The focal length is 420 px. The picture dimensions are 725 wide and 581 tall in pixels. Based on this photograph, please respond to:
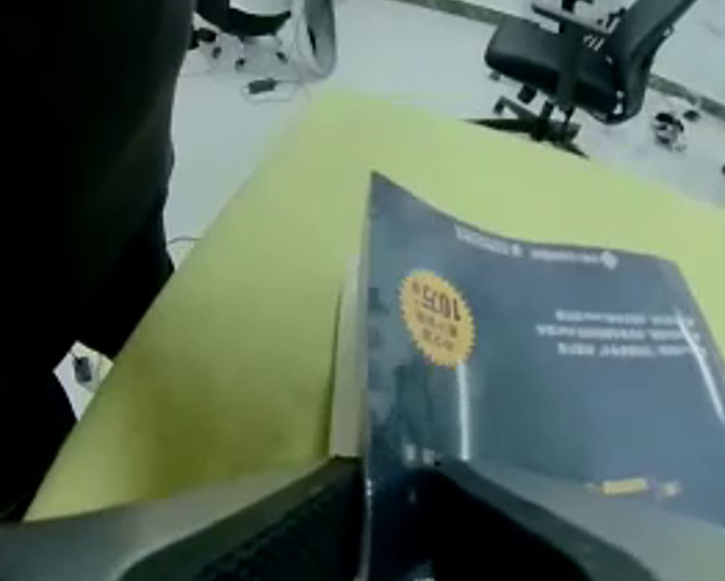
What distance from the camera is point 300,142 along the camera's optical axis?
0.304m

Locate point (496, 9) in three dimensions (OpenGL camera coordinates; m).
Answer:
(0.994, 2.123, -2.659)

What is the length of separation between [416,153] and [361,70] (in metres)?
1.977

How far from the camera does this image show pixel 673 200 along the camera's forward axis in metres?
0.309

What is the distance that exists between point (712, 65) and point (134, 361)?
3.706m

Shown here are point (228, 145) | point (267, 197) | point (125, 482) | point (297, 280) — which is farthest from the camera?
point (228, 145)

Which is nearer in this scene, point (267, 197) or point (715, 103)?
point (267, 197)

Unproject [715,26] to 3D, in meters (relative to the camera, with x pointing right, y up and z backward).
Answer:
(2.433, 1.819, -1.988)

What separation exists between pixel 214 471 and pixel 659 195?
391mm

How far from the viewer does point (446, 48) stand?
230.6 cm

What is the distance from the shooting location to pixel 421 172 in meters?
0.301

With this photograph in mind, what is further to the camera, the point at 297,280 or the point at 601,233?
the point at 601,233

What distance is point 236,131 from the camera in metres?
1.599

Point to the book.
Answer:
(588, 374)

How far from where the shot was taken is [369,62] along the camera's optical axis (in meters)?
2.062

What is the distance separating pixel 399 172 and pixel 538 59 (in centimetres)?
124.2

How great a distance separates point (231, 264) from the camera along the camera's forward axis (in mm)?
236

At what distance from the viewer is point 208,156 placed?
4.936ft
